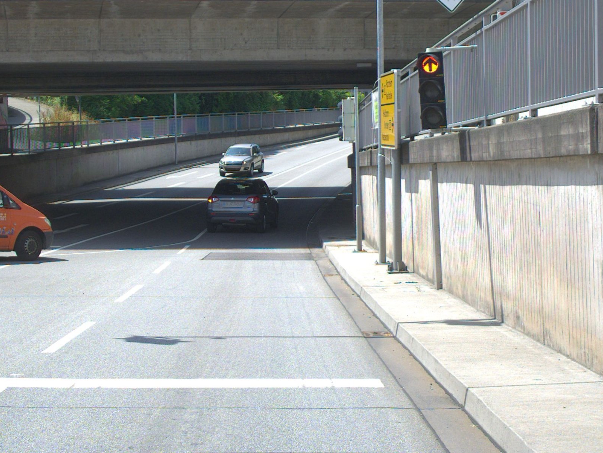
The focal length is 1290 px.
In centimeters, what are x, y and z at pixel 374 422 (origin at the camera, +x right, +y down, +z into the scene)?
(49, 132, 873)

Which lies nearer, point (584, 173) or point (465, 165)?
point (584, 173)

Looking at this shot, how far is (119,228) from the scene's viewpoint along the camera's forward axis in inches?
1497

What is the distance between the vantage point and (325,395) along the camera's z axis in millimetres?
9935

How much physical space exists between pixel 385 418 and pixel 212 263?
17.4 metres

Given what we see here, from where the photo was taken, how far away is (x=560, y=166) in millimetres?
10990

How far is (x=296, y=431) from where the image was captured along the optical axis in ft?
27.3

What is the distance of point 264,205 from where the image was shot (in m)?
37.4

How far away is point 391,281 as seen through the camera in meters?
19.7

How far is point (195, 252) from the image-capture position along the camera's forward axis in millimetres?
29602

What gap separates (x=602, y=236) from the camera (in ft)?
31.7

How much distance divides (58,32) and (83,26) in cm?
69

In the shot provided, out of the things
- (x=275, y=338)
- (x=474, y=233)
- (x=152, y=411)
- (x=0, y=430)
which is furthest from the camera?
(x=474, y=233)

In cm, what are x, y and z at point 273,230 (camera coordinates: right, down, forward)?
(-81, 11, 3805)

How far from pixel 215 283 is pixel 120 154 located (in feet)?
157

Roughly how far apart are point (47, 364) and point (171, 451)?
13.2 feet

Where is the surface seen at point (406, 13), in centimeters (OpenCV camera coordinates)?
(298, -599, 3658)

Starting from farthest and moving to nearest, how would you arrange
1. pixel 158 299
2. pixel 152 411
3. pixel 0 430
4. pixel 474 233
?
pixel 158 299, pixel 474 233, pixel 152 411, pixel 0 430

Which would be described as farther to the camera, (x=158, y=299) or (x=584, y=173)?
(x=158, y=299)

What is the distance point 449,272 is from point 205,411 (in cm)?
967

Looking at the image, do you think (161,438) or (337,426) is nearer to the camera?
(161,438)

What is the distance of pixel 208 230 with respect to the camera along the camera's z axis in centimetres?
3829

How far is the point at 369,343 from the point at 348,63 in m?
28.5
